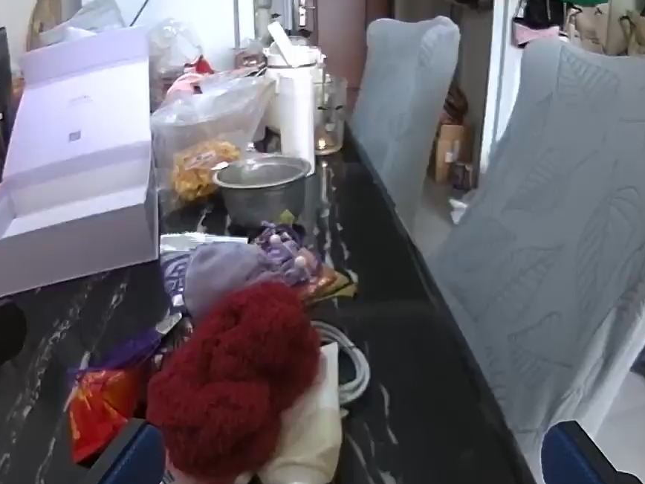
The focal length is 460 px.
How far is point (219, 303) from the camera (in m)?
0.240
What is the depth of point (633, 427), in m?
1.091
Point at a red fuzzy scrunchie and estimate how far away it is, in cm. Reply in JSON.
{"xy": [221, 395], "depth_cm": 19.6}
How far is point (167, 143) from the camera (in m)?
0.527
